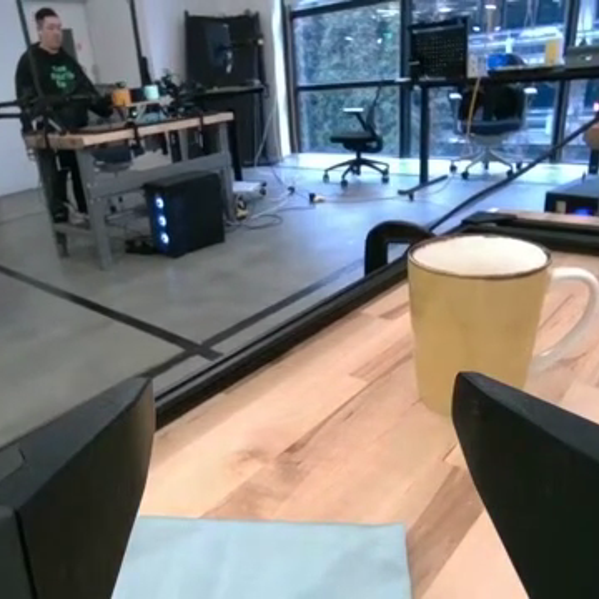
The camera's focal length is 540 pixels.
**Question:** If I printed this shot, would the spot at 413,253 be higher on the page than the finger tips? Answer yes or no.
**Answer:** Yes

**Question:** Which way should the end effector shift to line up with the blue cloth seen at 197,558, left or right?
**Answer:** left

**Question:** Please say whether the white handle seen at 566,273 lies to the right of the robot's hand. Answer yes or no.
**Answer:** Yes

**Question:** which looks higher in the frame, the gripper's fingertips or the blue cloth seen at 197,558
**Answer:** The gripper's fingertips

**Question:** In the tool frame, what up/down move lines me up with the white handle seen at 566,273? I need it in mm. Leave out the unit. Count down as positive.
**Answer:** 52

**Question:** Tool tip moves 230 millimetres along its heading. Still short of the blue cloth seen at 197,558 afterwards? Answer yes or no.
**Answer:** No

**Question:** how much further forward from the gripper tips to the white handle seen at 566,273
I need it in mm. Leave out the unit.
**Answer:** 263

